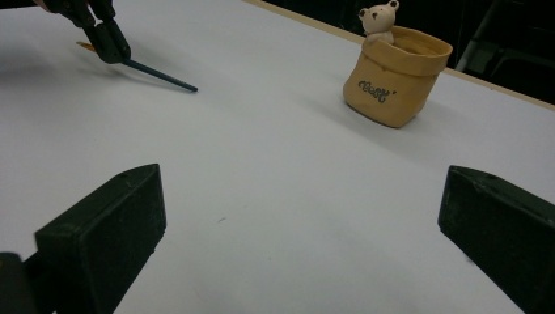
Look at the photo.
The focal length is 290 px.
Hey, how wide's the tan pot? [centimeters] -> 7.2
Say the depth of the tan pot. [centimeters] -> 26.4
